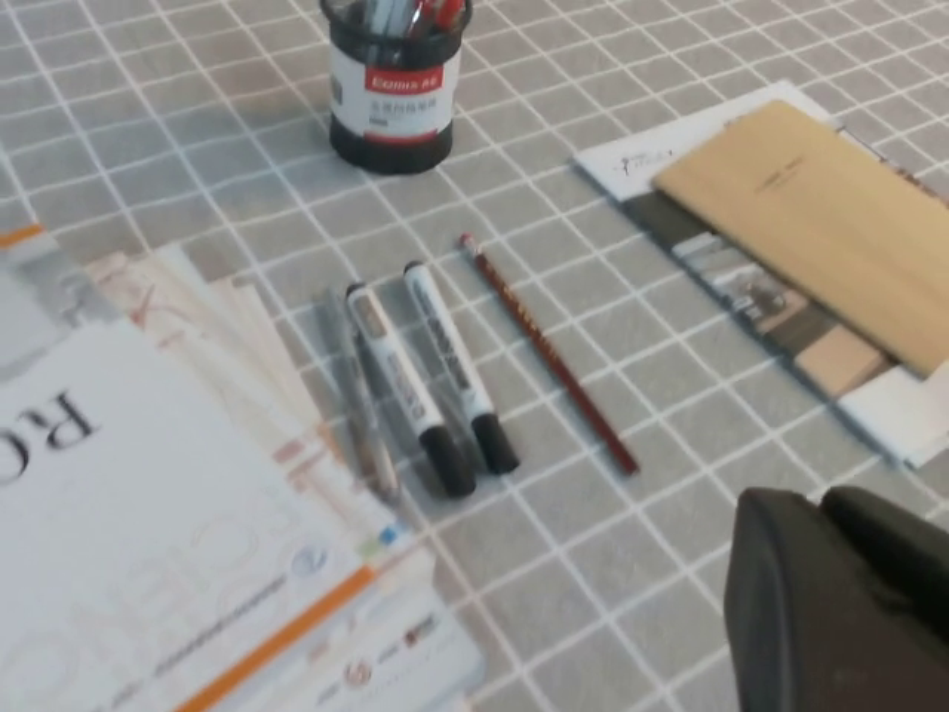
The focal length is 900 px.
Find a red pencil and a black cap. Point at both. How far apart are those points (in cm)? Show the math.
Red pencil: pixel (625, 459), depth ~ 41.3 cm
Black cap: pixel (501, 460), depth ~ 40.2 cm
Gap in the image plane ~ 5.7 cm
Depth gap = 41.3 - 40.2 = 1.1 cm
Straight-line distance = sqrt(gap in the image plane**2 + depth gap**2) = sqrt(5.7**2 + 1.1**2) = 5.8 cm
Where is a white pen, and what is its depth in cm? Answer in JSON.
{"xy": [412, 399], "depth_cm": 41.5}
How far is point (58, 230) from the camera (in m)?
0.49
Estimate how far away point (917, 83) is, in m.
0.64
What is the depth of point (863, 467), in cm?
42.2
